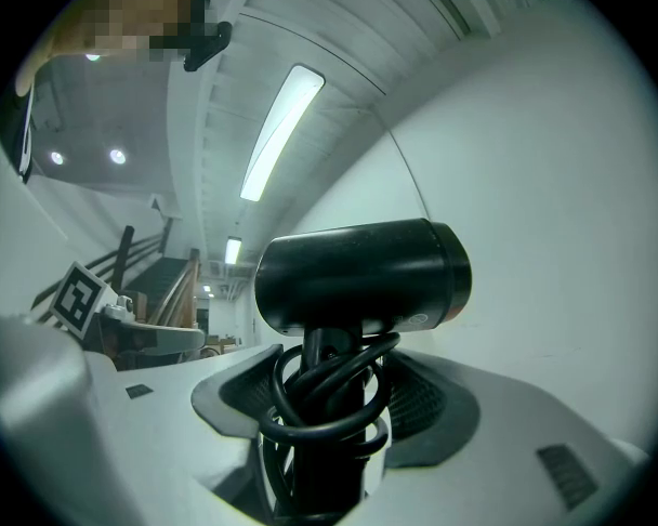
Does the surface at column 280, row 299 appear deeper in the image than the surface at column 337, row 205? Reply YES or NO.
NO
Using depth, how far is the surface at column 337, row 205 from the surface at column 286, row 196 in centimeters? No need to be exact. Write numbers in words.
one hundred three centimetres
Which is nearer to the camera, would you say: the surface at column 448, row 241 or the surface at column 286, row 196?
the surface at column 448, row 241
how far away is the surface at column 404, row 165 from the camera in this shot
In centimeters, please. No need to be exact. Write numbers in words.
seventy-four centimetres
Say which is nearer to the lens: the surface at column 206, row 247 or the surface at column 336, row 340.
the surface at column 336, row 340
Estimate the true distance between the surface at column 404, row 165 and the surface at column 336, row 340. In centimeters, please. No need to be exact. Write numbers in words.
ninety-five centimetres
